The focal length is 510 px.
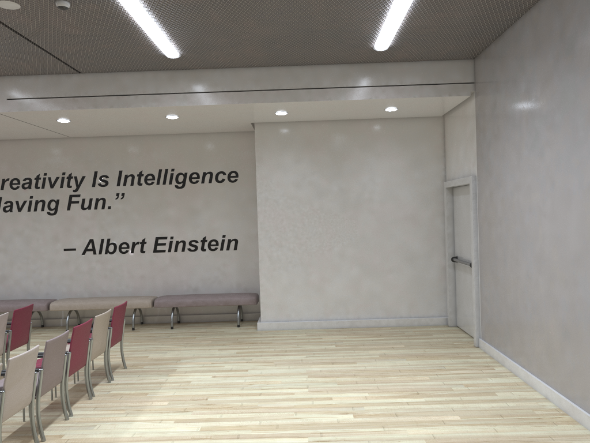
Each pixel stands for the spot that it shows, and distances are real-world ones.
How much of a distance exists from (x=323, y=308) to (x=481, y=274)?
2.77 meters

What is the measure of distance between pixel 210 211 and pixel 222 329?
2189 mm

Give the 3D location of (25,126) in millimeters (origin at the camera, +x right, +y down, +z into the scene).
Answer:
(-4361, -1542, 8272)

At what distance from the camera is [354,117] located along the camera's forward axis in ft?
27.5

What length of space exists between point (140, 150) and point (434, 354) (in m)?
6.28

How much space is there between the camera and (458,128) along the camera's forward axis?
7.85m

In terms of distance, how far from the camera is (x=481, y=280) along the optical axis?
7.02 metres

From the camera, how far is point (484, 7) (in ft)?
17.2

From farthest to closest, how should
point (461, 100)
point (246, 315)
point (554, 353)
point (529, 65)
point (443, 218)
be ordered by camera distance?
1. point (246, 315)
2. point (443, 218)
3. point (461, 100)
4. point (529, 65)
5. point (554, 353)

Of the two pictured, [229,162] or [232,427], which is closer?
[232,427]

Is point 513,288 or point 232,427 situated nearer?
point 232,427

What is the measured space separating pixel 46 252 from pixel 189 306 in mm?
3002

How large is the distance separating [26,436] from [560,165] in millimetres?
5534

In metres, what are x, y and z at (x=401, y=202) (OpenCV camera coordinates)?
(1.79, -0.32, 8.62)

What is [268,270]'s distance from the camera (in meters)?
8.68

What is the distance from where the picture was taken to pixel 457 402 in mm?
5153

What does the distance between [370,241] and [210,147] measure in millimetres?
3438

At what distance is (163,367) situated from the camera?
6.67m

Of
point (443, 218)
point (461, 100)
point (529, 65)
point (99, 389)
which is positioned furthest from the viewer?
point (443, 218)

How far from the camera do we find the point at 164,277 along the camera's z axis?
955 cm

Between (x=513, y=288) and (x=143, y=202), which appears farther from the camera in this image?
(x=143, y=202)

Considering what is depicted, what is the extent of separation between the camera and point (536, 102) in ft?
17.2

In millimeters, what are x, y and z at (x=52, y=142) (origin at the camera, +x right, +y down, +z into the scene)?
(-4525, -1478, 9543)
